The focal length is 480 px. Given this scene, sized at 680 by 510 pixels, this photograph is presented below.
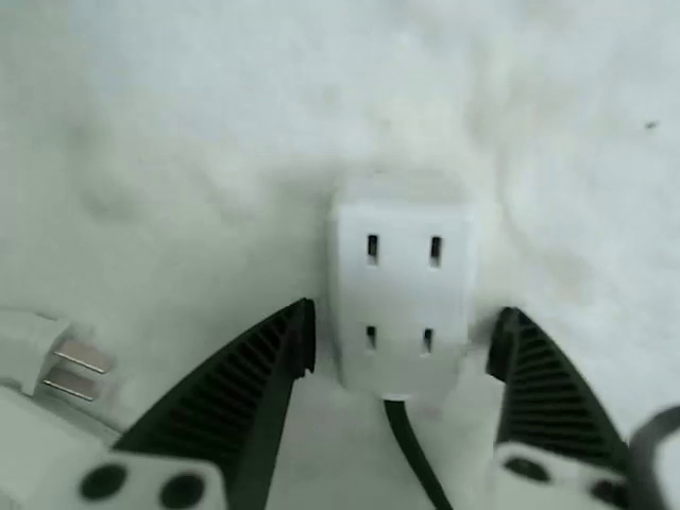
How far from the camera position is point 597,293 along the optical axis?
5.05 inches

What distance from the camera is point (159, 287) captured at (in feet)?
0.530

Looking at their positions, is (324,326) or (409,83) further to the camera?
(324,326)

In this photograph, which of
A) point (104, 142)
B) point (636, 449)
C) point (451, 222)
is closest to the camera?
point (636, 449)

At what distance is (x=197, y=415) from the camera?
88 mm

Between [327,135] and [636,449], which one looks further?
[327,135]

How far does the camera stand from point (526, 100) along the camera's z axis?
116 millimetres

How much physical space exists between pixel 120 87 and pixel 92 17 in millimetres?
19

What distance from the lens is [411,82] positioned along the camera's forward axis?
0.399ft

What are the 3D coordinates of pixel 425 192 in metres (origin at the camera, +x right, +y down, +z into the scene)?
(0.022, -0.014, 0.119)

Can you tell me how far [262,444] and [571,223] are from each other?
0.298 feet

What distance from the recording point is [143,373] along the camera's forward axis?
18.0 cm

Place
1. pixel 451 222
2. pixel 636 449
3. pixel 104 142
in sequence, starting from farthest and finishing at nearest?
pixel 104 142, pixel 451 222, pixel 636 449

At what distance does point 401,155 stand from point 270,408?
0.236ft

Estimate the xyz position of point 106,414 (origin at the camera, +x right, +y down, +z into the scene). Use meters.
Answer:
(-0.091, 0.066, 0.193)

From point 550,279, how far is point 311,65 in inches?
3.36

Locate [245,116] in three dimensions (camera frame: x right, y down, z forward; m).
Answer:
(-0.025, -0.037, 0.134)

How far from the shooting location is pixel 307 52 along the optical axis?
0.125 metres

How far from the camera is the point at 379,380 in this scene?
0.137 meters

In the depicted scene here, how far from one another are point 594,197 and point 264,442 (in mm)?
96

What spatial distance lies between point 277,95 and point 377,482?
13.5 cm

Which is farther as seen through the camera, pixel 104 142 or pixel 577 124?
pixel 104 142

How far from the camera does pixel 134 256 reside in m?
0.159
